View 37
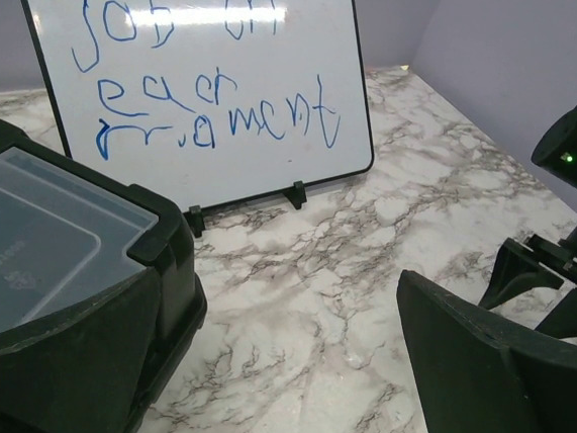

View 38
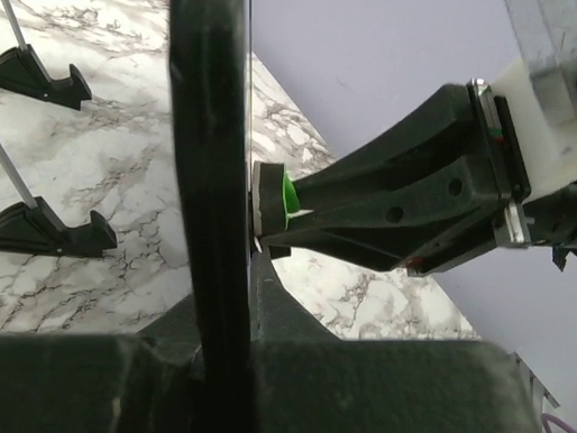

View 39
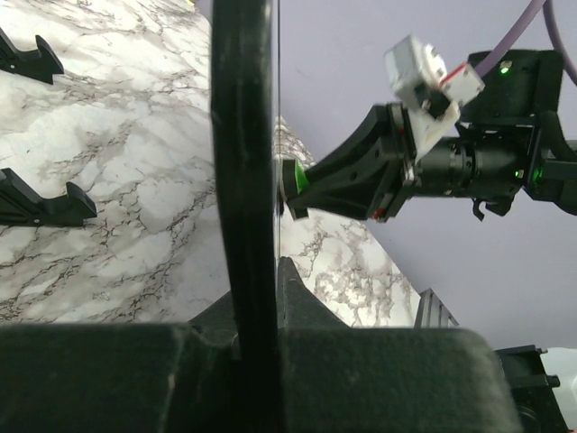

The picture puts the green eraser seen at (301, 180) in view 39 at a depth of 33.5cm.
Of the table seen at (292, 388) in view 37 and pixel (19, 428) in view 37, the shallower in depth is pixel (19, 428) in view 37.
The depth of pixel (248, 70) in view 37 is 50.8cm.
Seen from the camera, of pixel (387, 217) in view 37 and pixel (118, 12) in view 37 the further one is pixel (387, 217) in view 37.
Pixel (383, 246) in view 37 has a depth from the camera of 55.4cm.
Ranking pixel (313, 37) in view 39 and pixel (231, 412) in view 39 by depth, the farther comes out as pixel (313, 37) in view 39.
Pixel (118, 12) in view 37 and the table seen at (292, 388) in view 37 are 43.4cm apart.
